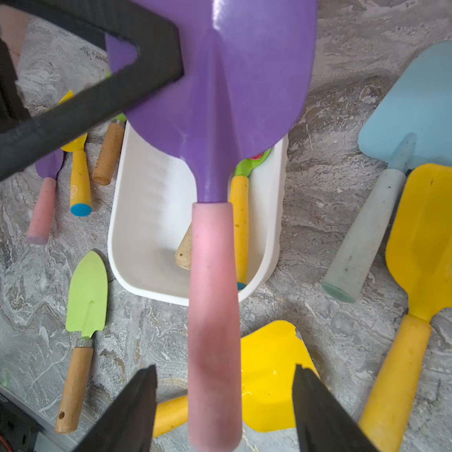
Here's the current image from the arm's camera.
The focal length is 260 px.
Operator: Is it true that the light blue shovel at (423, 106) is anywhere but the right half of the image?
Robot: no
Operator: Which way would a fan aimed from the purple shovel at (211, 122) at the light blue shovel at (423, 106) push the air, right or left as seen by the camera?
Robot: right
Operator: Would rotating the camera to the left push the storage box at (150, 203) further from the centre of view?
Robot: no
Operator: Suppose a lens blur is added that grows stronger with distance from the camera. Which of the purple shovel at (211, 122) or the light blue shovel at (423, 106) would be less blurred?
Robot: the purple shovel
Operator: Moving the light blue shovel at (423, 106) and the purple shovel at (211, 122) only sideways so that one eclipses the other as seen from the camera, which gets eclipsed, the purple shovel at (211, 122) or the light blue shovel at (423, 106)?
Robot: the light blue shovel
